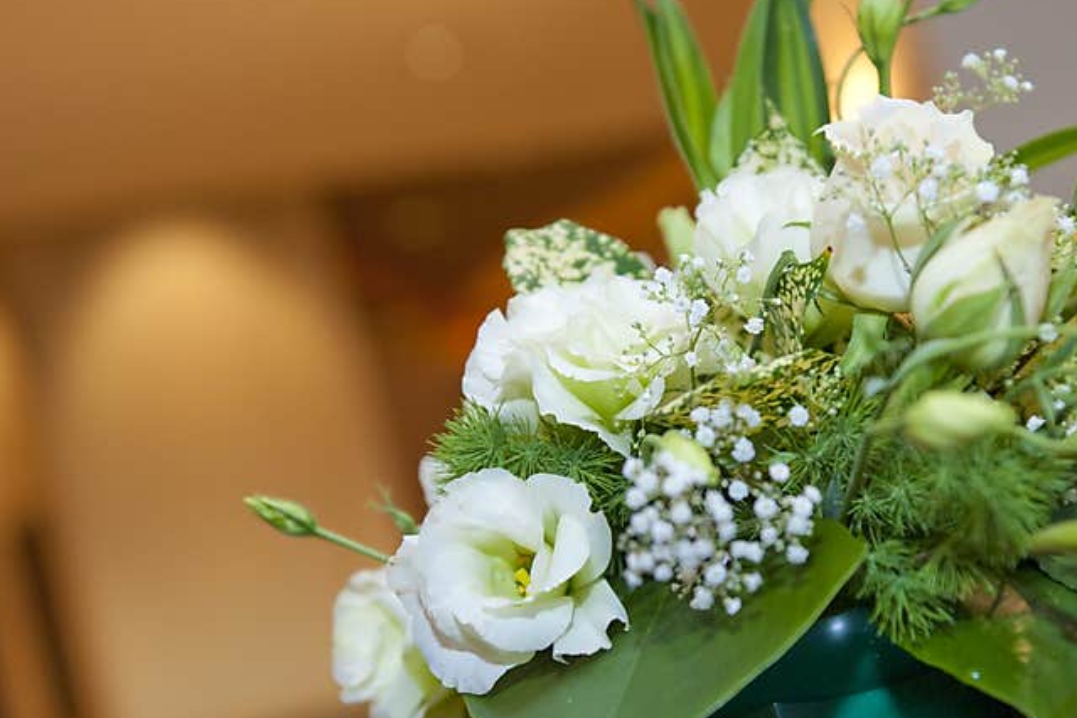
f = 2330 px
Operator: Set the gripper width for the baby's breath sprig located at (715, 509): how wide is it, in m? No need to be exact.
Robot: approximately 0.05 m
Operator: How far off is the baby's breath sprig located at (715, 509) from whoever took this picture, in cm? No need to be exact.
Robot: approximately 59 cm
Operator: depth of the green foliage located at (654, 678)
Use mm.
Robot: approximately 596 mm
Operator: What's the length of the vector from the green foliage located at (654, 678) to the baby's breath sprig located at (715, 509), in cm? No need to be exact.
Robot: approximately 5 cm
